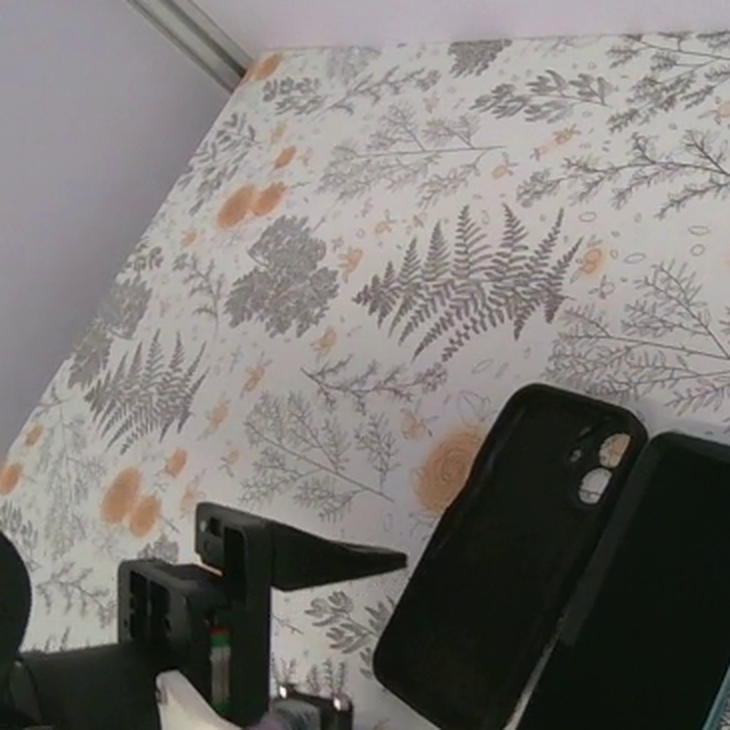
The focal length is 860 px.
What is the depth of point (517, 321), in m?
0.434
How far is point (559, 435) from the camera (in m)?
0.383
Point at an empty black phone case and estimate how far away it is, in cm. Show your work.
Pixel: (507, 559)
Edge pixels: (426, 718), (585, 399)
Size in the image = √((585 - 426)² + (718 - 399)²) = 356 px
Physical size ≈ 15.3 cm
Distance from the camera = focal length · physical size / size in the image = 860 · 15.3 / 356 = 37.0 cm
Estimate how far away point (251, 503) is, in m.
0.499
